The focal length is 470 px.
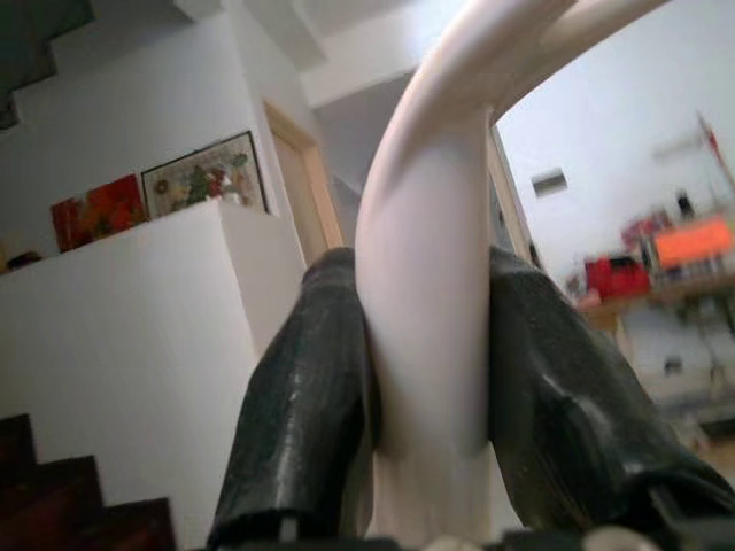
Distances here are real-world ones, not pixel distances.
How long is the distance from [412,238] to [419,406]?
0.026 metres

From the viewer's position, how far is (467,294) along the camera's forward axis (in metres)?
0.066

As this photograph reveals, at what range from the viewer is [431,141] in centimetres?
6.1

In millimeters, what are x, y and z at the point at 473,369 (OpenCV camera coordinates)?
(15, 16, 69)

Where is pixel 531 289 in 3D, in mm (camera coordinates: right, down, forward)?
(23, 3, 68)

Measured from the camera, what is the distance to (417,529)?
0.262 feet

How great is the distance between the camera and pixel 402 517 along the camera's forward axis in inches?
3.14

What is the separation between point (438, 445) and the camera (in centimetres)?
7.3

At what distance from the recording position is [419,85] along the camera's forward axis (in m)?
0.060

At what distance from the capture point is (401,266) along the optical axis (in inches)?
2.57

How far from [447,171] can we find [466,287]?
0.017 metres

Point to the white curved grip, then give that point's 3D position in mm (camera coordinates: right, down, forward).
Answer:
[424,276], at (8, 1, 65)

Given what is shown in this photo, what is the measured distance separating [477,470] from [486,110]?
57 mm

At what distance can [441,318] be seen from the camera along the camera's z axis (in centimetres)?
6.7
